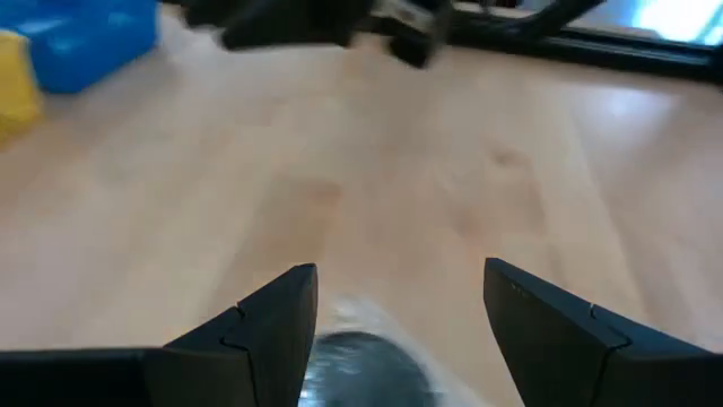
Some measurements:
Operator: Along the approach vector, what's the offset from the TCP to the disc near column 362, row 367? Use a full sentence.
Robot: Moving straight along its axis, the tool tip reaches the level of the disc near column 362, row 367 after 0.037 m.
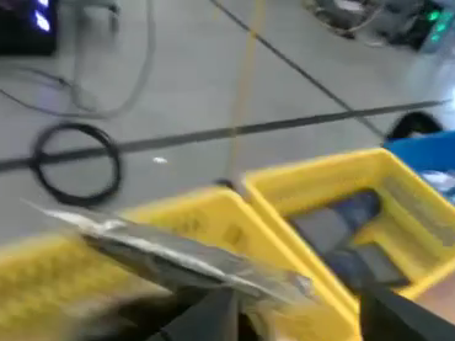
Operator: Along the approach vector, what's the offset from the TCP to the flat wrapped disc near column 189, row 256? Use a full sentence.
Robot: Moving straight along its axis, the tool tip reaches the level of the flat wrapped disc near column 189, row 256 after 0.071 m.
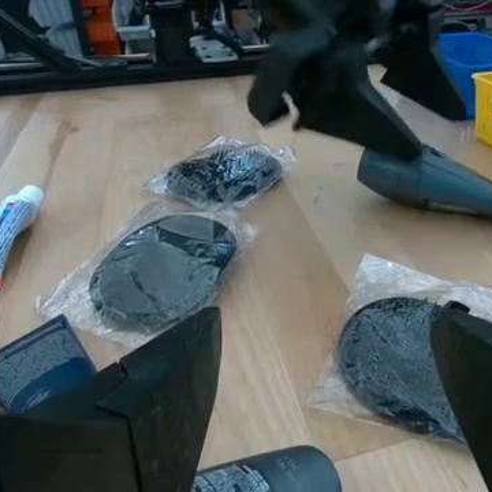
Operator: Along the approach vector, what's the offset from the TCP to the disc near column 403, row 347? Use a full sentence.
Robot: Moving straight along its axis, the tool tip reaches the level of the disc near column 403, row 347 after 0.082 m.
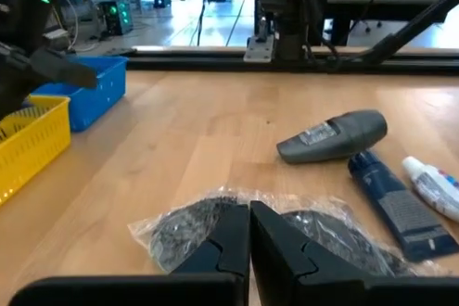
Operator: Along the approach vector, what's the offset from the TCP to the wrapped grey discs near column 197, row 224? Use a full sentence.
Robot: Moving straight along its axis, the tool tip reaches the level of the wrapped grey discs near column 197, row 224 after 0.113 m.
